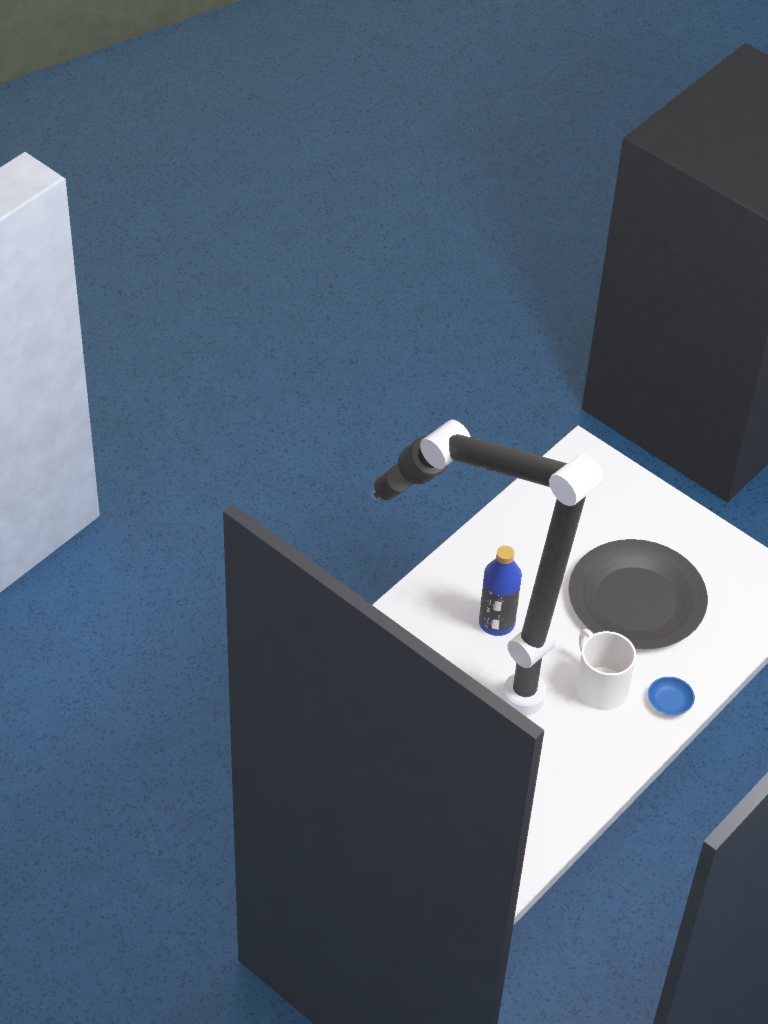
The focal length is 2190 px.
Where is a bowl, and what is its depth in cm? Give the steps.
Pixel: (671, 695)
Edges: (648, 695), (694, 695)
Apparent size = 694 - 648 = 46 px
Real size ≈ 7.8 cm
Depth = focal length · real size / apparent size = 2190 · 7.8 / 46 = 371.3 cm
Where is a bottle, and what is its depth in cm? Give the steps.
Pixel: (500, 593)
Edges: (482, 588), (519, 592)
Apparent size = √((519 - 482)² + (592 - 588)²) = 37 px
Real size ≈ 6.4 cm
Depth = focal length · real size / apparent size = 2190 · 6.4 / 37 = 378.8 cm
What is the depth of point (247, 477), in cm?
507.3
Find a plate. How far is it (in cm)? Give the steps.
Pixel: (638, 592)
Edges: (574, 568), (703, 617)
Apparent size = √((703 - 574)² + (617 - 568)²) = 138 px
Real size ≈ 24.1 cm
Depth = focal length · real size / apparent size = 2190 · 24.1 / 138 = 382.5 cm
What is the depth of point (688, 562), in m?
3.868
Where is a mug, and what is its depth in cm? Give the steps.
Pixel: (604, 669)
Edges: (603, 709), (608, 632)
Apparent size = √((608 - 603)² + (709 - 632)²) = 77 px
Real size ≈ 13.1 cm
Depth = focal length · real size / apparent size = 2190 · 13.1 / 77 = 372.6 cm
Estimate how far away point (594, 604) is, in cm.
381.7
